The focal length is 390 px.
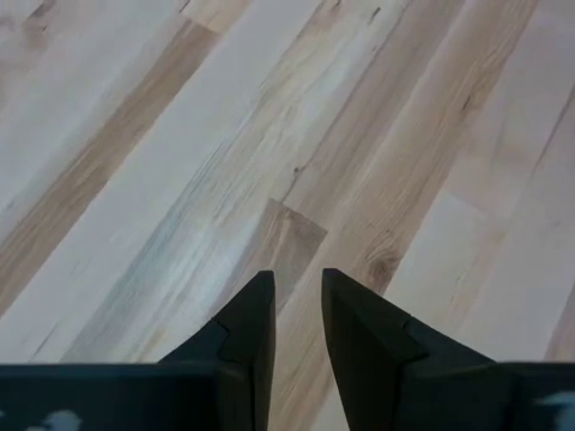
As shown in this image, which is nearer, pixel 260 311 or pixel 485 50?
pixel 260 311

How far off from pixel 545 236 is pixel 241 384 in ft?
0.797

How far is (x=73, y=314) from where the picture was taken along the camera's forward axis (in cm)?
20.9

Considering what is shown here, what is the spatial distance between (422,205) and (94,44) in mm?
246

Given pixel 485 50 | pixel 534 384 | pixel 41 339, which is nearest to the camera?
pixel 534 384

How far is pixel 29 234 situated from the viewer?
0.727 ft

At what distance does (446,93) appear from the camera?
261 millimetres

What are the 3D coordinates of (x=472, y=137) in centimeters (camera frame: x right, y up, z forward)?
(11.6, 4.9, 25.2)

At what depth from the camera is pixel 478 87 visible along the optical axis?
26.4 centimetres

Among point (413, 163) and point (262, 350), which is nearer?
point (262, 350)

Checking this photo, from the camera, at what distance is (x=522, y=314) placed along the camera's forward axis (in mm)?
220

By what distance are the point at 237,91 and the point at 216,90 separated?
14 millimetres

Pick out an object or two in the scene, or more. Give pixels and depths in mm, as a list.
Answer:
- bare tabletop (174, 180): 236 mm

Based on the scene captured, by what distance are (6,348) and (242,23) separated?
254 millimetres

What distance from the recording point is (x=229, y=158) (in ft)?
0.793

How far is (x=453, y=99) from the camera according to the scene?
0.853 feet

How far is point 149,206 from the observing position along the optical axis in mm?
230

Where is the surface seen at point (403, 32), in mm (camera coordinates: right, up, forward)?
(80, 127, 275)
